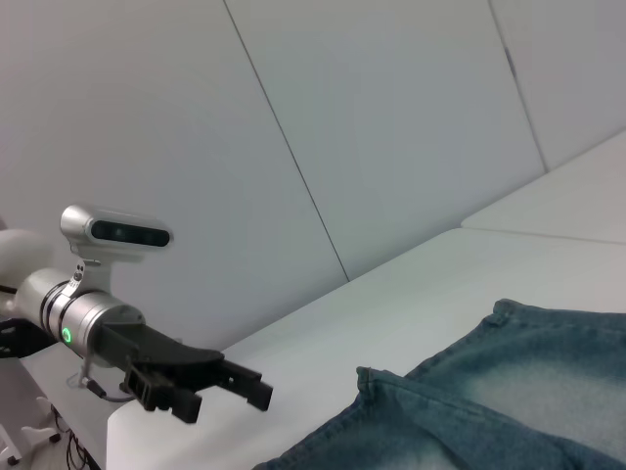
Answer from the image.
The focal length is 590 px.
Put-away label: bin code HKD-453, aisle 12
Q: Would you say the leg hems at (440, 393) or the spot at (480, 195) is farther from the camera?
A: The spot at (480, 195)
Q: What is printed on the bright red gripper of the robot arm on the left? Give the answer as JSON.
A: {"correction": "the gripper is black, not bright red", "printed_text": "none visible"}
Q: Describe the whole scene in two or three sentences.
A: A robot arm with a black gripper and a silver camera mounted on it reaches in from the left over a white table. A piece of blue denim clothing lies on the table at the lower right. Plain pale panels stand behind the table, and some cables are visible on the floor at the lower left.
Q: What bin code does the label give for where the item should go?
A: The label gives the bin code HKD-453.
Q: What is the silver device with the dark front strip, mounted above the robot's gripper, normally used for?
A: It looks like a camera, which is normally used to let the robot see what it is working on.
